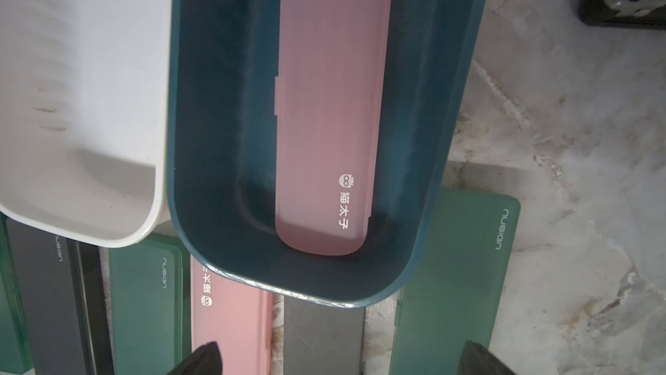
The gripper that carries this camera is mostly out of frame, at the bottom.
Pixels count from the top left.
### Required end-effector translation to the pink case near (329, 122), in centimeters? Roughly is fine. Positive means right and up and forward.
-1, 6, 13

